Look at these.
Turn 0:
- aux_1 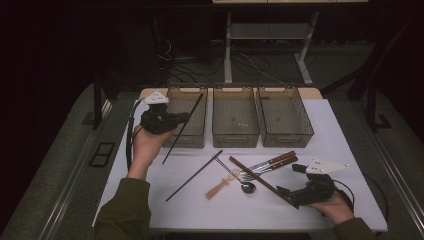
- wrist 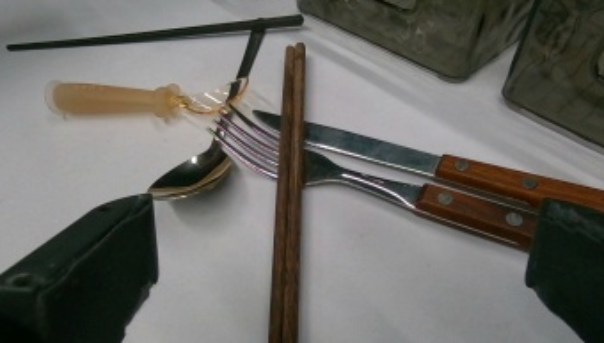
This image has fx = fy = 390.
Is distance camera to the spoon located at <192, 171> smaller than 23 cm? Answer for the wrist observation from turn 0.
yes

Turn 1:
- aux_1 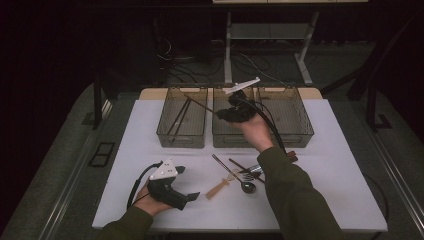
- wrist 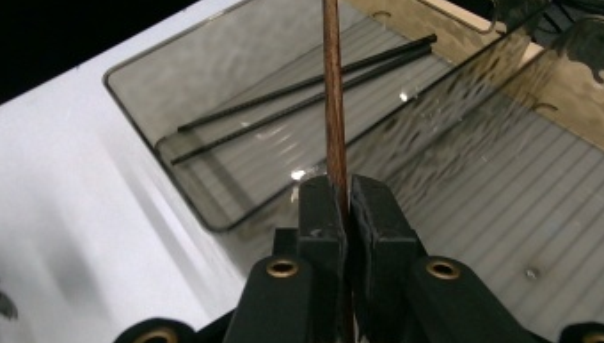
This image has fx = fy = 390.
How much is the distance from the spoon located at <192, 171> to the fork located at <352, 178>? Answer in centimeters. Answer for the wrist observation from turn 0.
7.4

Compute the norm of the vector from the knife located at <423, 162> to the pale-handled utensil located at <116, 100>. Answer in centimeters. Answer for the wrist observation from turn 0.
17.8

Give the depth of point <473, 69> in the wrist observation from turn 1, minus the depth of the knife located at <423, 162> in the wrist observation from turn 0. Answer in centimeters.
5.7

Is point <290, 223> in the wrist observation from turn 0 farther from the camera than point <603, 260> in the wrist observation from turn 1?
no

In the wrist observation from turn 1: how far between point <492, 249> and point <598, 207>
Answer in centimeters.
7.6

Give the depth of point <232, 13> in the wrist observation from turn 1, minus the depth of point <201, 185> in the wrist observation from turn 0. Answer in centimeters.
11.3

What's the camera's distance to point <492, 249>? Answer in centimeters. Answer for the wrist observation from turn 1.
23.6

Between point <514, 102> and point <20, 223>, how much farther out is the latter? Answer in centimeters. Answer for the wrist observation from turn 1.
3.9

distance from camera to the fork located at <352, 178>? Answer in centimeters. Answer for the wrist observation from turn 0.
17.8

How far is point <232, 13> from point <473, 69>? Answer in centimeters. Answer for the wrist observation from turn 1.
17.2

